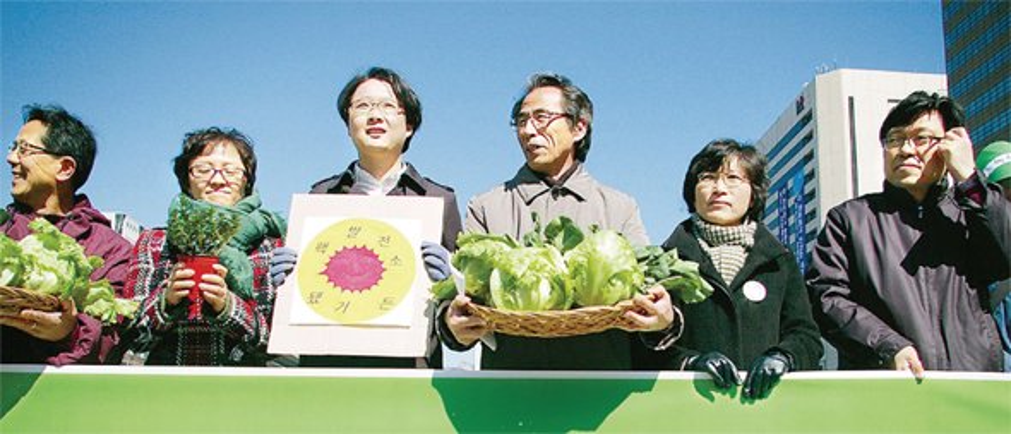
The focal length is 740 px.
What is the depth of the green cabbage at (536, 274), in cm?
290.2
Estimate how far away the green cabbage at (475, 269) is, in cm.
303.7
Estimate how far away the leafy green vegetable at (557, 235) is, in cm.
311.9
